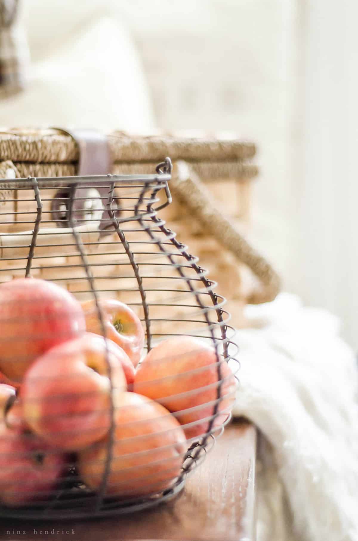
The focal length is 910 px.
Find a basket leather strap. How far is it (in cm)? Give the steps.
Location: (92, 166)
Opposite edges: (88, 130), (103, 232)
Size in pixels = √((103 - 88)² + (232 - 130)²) = 103 px
Actual size ≈ 10.1 cm
Depth = focal length · actual size / size in pixels = 910 · 10.1 / 103 = 89.2 cm
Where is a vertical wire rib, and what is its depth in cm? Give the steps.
Location: (108, 365)
Opposite edges: (75, 186), (100, 508)
Size in pixels = √((100 - 75)² + (508 - 186)²) = 323 px
Actual size ≈ 20.4 cm
Depth = focal length · actual size / size in pixels = 910 · 20.4 / 323 = 57.5 cm
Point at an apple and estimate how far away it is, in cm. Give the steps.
Location: (73, 391)
Opposite edges: (46, 440), (102, 337)
Size in pixels = √((102 - 46)² + (440 - 337)²) = 117 px
Actual size ≈ 7.3 cm
Depth = focal length · actual size / size in pixels = 910 · 7.3 / 117 = 56.8 cm
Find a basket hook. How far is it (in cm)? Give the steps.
Location: (164, 171)
Opposite edges: (164, 208), (167, 156)
Size in pixels = √((167 - 164)² + (208 - 156)²) = 52 px
Actual size ≈ 3.8 cm
Depth = focal length · actual size / size in pixels = 910 · 3.8 / 52 = 66.5 cm
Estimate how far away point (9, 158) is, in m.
0.798
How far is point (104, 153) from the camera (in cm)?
89.8
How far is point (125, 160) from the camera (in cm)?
94.8
